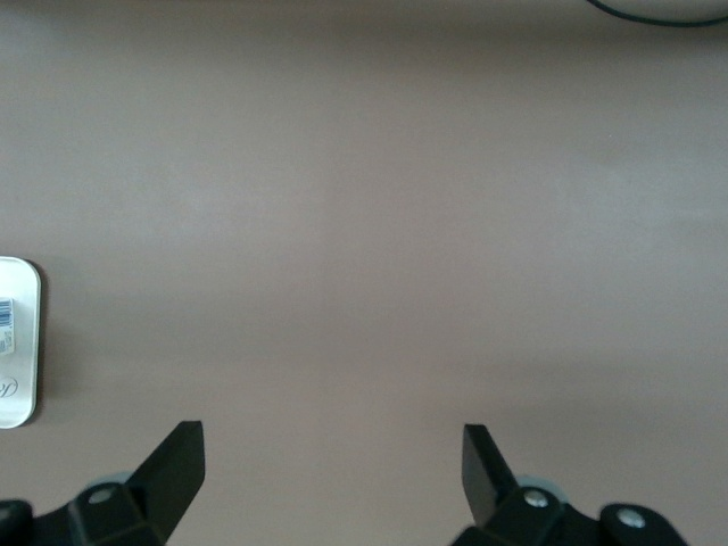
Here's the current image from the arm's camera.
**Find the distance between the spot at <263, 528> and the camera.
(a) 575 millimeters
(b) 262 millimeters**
a

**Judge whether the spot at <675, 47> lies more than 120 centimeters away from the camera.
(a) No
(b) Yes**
a

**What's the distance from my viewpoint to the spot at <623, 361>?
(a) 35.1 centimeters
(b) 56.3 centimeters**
b

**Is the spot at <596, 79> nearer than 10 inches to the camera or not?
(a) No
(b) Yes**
a

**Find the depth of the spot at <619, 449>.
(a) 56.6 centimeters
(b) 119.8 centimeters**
a

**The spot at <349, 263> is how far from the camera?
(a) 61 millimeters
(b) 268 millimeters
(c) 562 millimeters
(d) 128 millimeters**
c

